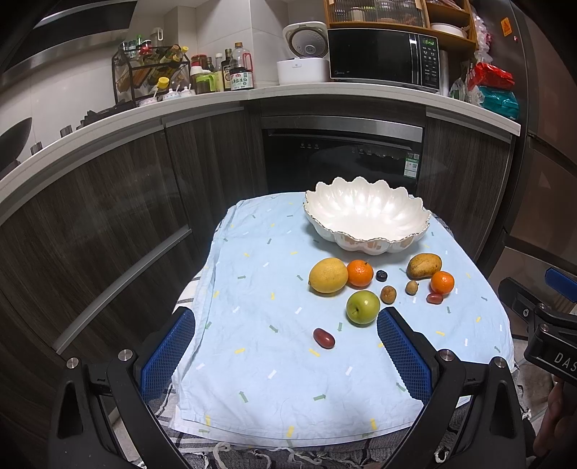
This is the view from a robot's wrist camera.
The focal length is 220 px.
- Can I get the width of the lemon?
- 60 millimetres
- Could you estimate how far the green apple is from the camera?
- 278 millimetres
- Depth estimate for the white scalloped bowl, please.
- 514 millimetres
